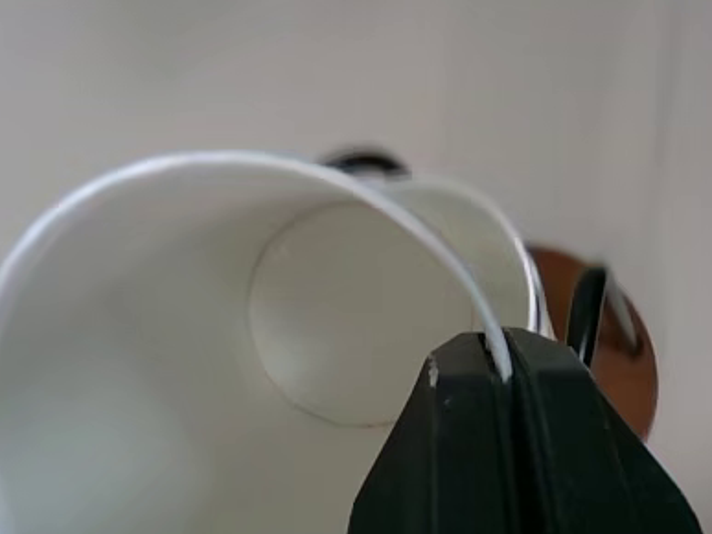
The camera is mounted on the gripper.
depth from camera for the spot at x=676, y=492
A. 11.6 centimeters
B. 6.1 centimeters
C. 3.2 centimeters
B.
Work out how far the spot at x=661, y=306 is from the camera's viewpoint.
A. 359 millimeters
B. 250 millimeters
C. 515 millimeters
B.
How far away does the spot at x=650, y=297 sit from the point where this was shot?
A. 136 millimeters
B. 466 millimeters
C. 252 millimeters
C.
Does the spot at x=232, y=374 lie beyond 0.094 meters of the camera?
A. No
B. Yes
B.
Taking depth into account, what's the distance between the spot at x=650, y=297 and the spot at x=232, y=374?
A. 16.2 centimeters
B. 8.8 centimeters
A.
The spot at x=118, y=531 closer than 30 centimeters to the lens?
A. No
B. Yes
B.
